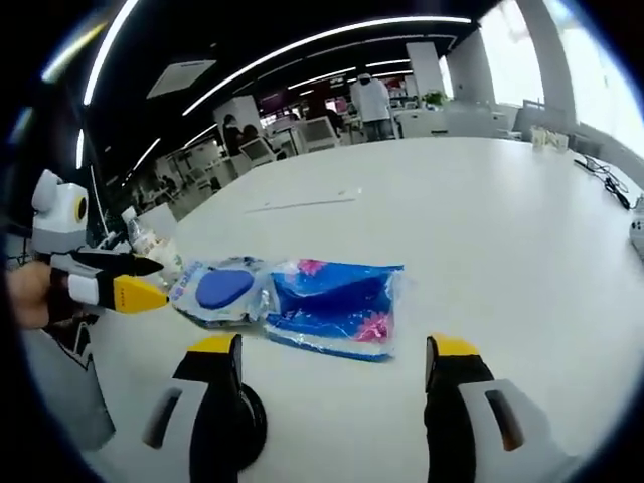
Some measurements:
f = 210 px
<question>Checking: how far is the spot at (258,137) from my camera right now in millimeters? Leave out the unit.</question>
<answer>2482</answer>
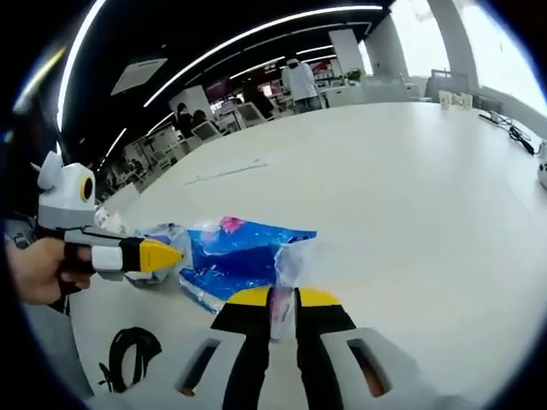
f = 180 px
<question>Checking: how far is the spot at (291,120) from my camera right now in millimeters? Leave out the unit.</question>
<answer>733</answer>
